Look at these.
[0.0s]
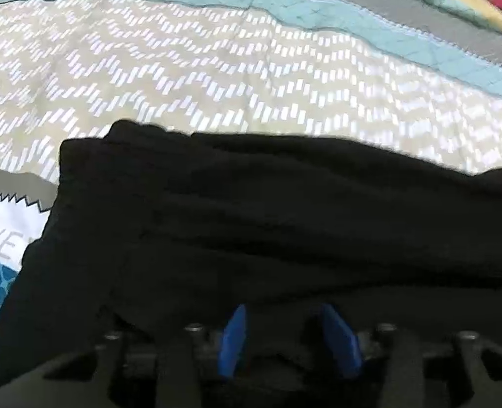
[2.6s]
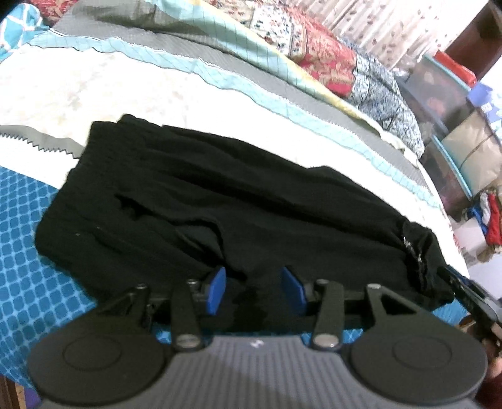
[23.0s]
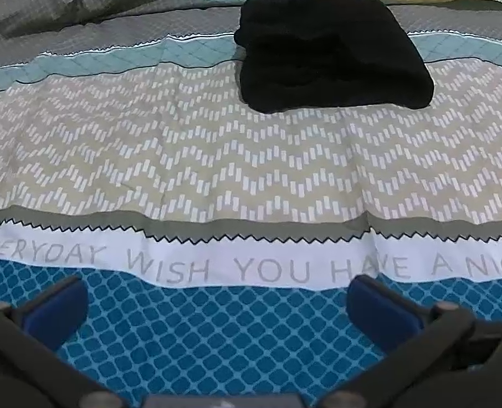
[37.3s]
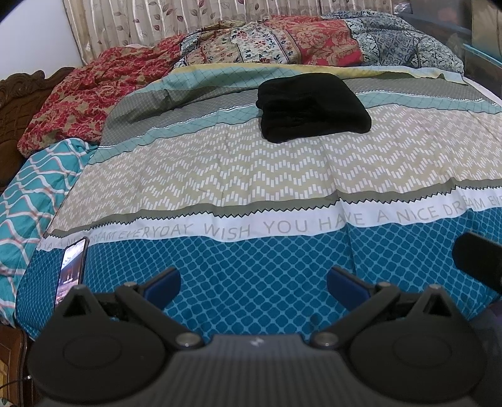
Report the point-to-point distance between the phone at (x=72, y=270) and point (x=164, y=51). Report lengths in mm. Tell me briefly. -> Point (x=164, y=51) lies at a distance from the phone at (x=72, y=270) of about 948 mm.
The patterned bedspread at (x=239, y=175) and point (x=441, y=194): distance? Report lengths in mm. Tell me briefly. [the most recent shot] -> Point (x=441, y=194) lies at a distance from the patterned bedspread at (x=239, y=175) of about 317 mm.
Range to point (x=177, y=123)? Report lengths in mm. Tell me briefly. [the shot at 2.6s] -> The distance from the camera to point (x=177, y=123) is 278 mm.
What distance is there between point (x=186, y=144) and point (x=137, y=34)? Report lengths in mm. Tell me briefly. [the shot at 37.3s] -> Taking depth into account, point (x=186, y=144) and point (x=137, y=34) are 1144 mm apart.
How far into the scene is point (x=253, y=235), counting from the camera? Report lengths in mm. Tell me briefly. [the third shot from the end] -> Seen from the camera, point (x=253, y=235) lies at a depth of 219 mm.
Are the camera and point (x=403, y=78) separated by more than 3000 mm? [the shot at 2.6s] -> no
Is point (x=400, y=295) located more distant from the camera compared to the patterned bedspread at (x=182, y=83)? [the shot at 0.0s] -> no
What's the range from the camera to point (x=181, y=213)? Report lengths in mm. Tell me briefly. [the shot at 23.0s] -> In camera coordinates, point (x=181, y=213) has a depth of 333 mm.
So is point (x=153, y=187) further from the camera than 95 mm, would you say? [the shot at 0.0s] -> yes
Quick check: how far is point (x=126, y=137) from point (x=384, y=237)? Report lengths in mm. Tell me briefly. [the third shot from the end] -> The distance from point (x=126, y=137) to point (x=384, y=237) is 376 mm.
